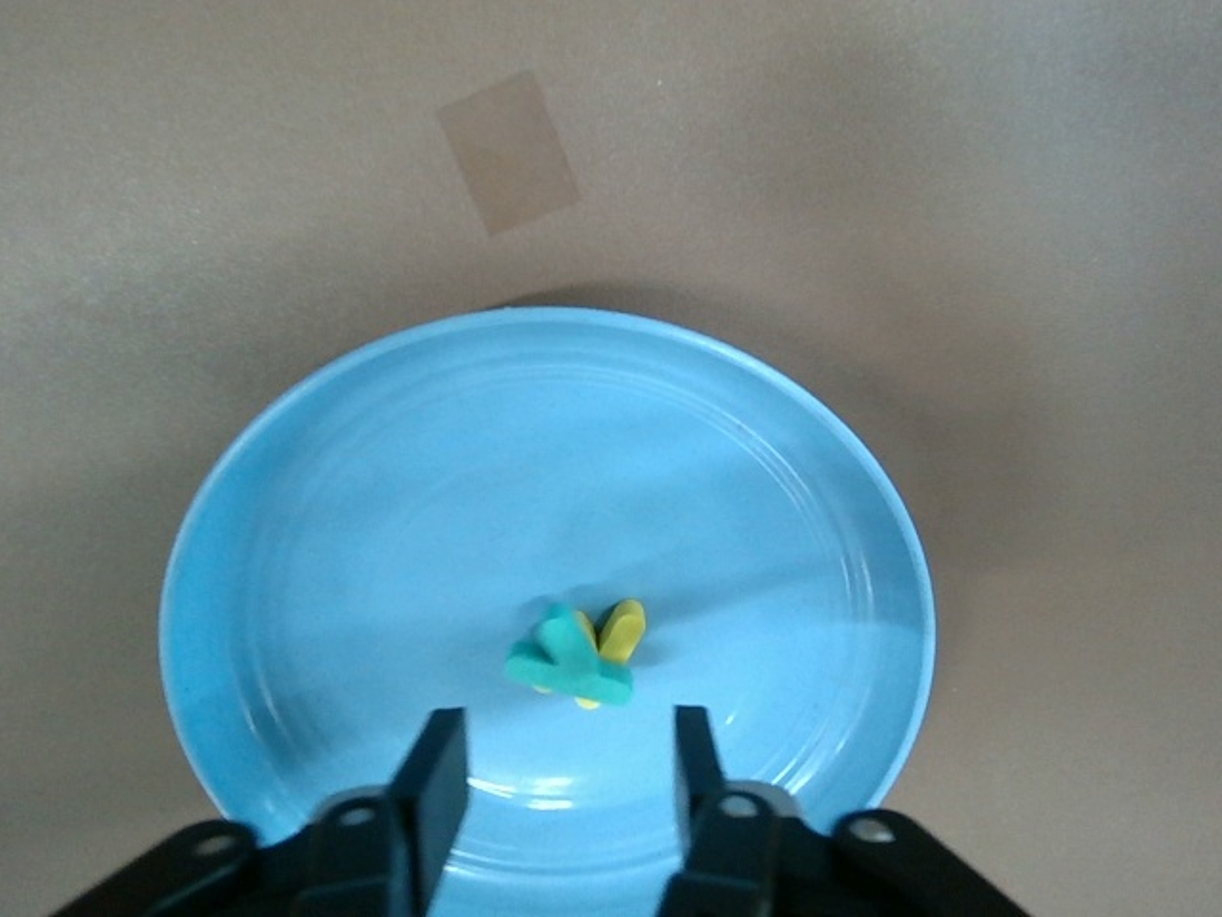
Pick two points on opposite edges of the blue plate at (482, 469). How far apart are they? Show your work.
Physical span ≈ 18.9 cm
Opposite edges: (163, 612), (932, 612)
Span in the image = 932 − 163 = 769 px
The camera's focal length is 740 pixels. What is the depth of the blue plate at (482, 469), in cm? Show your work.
Distance from the camera = focal length × physical span ÷ span in the image = 740 × 18.9 ÷ 769 = 18.2 cm
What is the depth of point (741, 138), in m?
0.169
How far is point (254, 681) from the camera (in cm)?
19.9
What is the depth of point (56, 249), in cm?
17.1
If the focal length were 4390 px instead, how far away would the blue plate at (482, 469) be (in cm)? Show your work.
Distance from the camera = focal length × physical span ÷ span in the image = 4390 × 18.9 ÷ 769 = 107.9 cm
